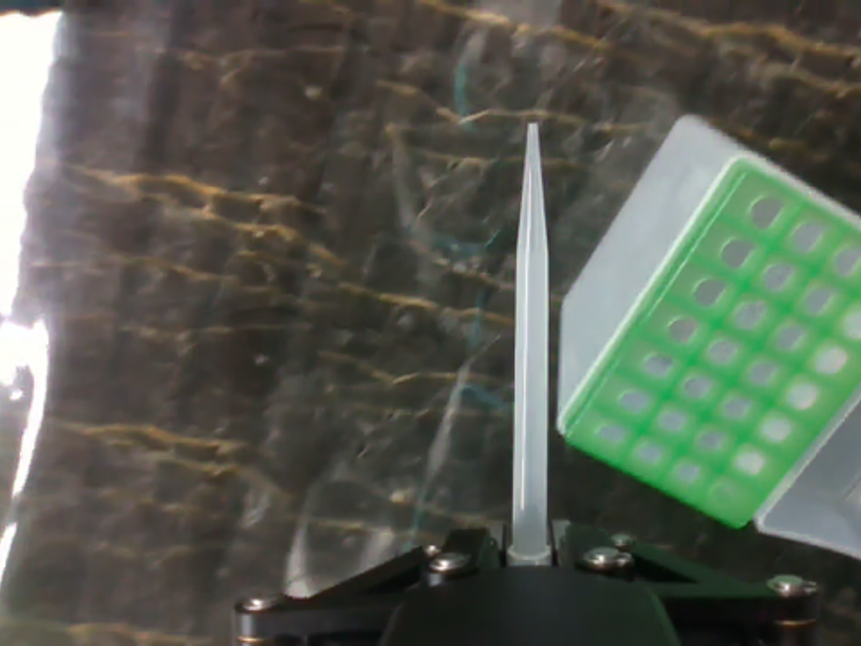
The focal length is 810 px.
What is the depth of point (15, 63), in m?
0.40
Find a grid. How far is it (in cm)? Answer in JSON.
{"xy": [784, 298], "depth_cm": 28.8}
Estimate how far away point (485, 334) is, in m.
0.44
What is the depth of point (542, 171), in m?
0.41
